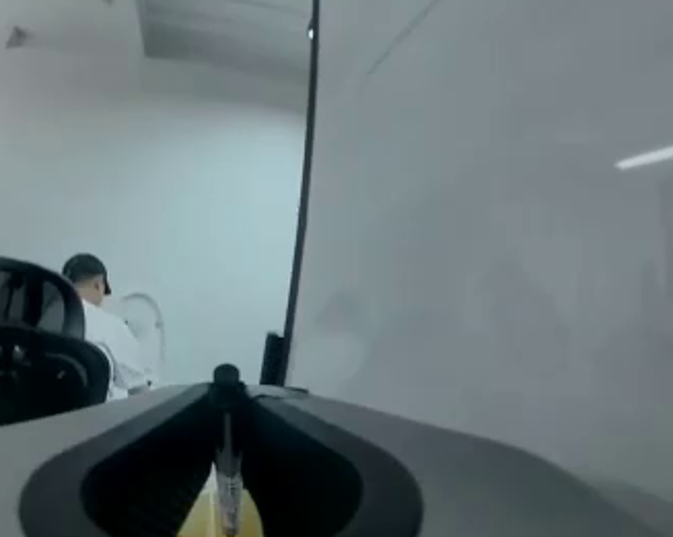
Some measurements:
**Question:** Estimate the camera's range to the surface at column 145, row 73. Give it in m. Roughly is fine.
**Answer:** 1.82 meters

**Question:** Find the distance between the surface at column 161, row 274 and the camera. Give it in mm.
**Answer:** 1922 millimeters

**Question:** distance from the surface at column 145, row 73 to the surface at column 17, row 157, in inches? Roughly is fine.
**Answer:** 49 inches

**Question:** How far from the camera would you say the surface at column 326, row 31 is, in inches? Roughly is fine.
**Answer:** 12 inches

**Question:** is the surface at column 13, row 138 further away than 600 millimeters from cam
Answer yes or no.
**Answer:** yes

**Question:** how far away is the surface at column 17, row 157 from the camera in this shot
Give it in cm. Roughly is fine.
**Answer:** 139 centimeters

